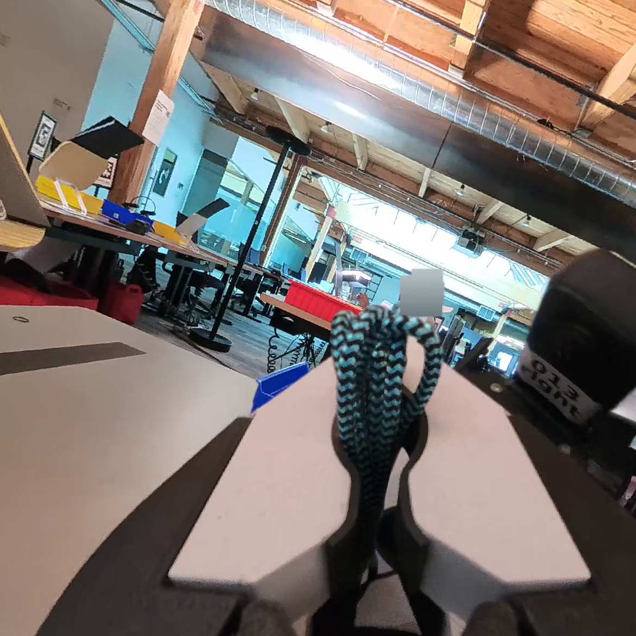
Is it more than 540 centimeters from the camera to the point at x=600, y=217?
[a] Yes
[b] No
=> [b] No
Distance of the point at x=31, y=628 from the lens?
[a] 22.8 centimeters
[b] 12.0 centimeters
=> [a] 22.8 centimeters
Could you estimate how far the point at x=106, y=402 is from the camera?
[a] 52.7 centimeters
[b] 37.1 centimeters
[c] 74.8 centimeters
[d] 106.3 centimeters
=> [a] 52.7 centimeters
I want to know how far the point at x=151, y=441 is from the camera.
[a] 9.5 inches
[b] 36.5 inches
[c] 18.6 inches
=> [c] 18.6 inches
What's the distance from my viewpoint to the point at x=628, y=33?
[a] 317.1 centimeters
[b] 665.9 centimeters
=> [a] 317.1 centimeters
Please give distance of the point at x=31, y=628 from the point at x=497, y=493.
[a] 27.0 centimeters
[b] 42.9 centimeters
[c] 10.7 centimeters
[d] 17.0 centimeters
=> [a] 27.0 centimeters
